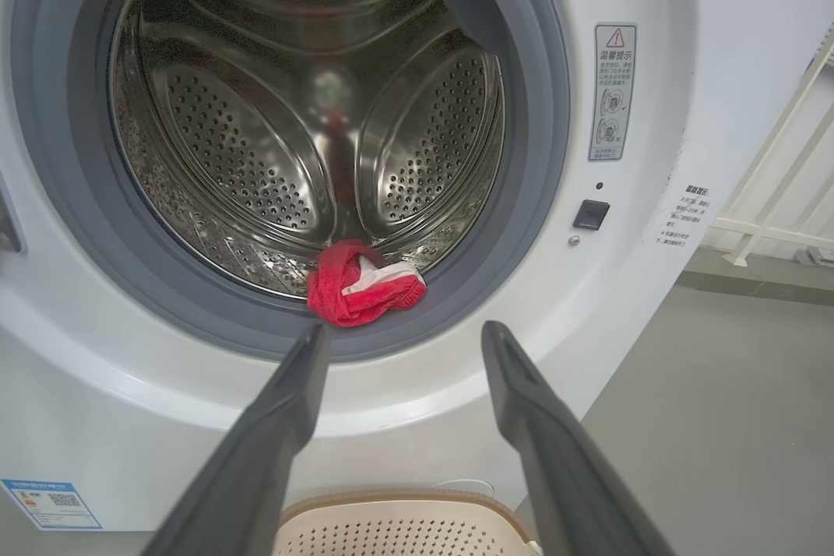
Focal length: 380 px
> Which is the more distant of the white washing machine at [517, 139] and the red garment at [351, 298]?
Looks like the red garment.
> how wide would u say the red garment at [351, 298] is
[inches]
About 3.3 in.
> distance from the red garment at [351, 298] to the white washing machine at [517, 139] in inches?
Roughly 7.2 in.
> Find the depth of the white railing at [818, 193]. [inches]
The depth is 50.8 in.
